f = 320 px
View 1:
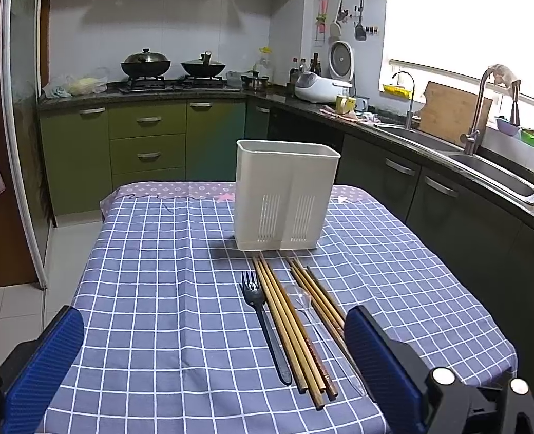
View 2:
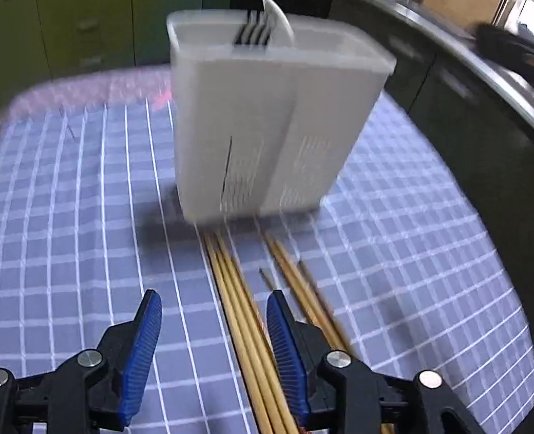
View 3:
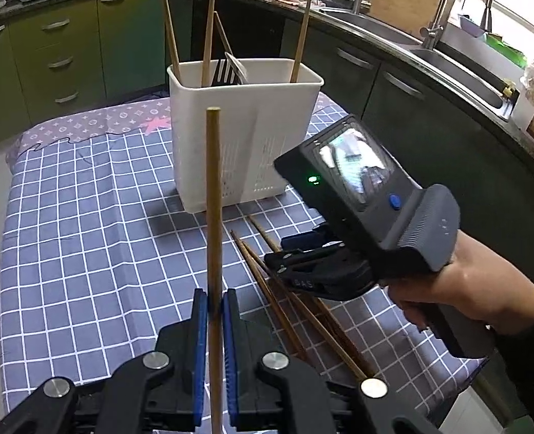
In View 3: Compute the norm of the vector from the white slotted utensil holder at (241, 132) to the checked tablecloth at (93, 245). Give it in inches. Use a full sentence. The estimated distance from the checked tablecloth at (93, 245) to the white slotted utensil holder at (241, 132) is 7.7in.
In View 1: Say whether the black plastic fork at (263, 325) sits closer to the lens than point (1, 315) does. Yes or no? yes
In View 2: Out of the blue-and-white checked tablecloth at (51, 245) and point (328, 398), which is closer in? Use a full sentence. Between the blue-and-white checked tablecloth at (51, 245) and point (328, 398), the lens is nearest to point (328, 398).
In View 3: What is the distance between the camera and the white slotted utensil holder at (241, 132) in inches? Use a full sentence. Looking through the camera, the white slotted utensil holder at (241, 132) is about 11.5in away.
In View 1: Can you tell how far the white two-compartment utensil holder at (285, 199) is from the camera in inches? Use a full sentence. From the look of it, the white two-compartment utensil holder at (285, 199) is 17.9in from the camera.
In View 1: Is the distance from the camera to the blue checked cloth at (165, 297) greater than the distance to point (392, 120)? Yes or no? no
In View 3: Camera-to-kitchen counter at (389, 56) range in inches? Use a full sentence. The estimated depth of the kitchen counter at (389, 56) from the camera is 31.1in.
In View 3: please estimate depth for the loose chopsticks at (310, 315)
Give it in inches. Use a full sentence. The range from the camera to the loose chopsticks at (310, 315) is 11.6in.
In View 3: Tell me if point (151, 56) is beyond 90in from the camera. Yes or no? no
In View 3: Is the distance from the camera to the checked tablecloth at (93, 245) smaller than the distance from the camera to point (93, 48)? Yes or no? yes
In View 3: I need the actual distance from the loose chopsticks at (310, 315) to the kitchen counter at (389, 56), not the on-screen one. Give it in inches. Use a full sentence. The actual distance between the loose chopsticks at (310, 315) and the kitchen counter at (389, 56) is close to 32.1in.
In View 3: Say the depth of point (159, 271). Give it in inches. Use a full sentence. The z-distance from the camera to point (159, 271) is 11.8in.
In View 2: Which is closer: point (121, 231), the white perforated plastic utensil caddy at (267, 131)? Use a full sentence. Measured from the camera, the closer of point (121, 231) and the white perforated plastic utensil caddy at (267, 131) is the white perforated plastic utensil caddy at (267, 131).
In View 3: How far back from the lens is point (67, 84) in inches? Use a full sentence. From the lens, point (67, 84) is about 53.1in away.
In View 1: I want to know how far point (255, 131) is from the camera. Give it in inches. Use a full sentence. In camera coordinates, point (255, 131) has a depth of 75.7in.
